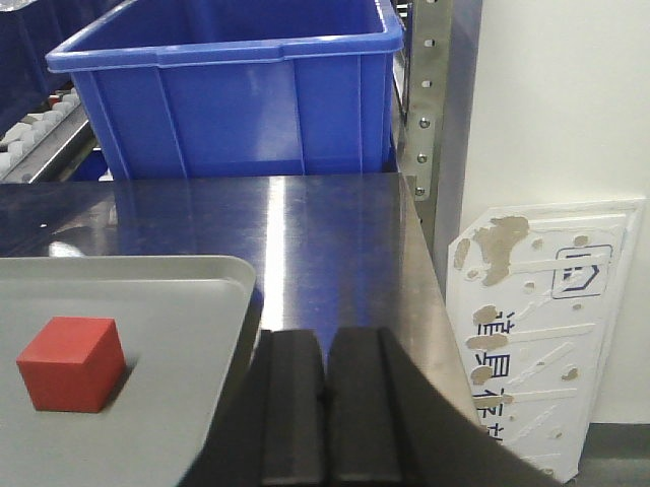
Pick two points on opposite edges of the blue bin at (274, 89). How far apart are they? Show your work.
True span ~ 31.4 cm
Edge pixels: (78, 89), (390, 89)
Span in the image = 390 - 78 = 312 px
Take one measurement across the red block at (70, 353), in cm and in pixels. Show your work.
True span ~ 4.8 cm
Edge pixels: (69, 410), (71, 318)
Span in the image = sqrt((71 - 69)**2 + (410 - 318)**2) = 92 px
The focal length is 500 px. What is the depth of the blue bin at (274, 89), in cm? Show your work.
Depth = focal length * true span / span in the image = 500 * 31.4 / 312 = 50.3 cm
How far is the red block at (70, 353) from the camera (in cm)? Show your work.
Depth = focal length * true span / span in the image = 500 * 4.8 / 92 = 26.1 cm
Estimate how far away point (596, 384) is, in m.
0.98
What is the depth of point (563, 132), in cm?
74.0
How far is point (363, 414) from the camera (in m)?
0.08
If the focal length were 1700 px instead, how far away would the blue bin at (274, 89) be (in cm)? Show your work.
Depth = focal length * true span / span in the image = 1700 * 31.4 / 312 = 171.1 cm
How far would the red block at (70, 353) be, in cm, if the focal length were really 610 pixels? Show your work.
Depth = focal length * true span / span in the image = 610 * 4.8 / 92 = 31.8 cm
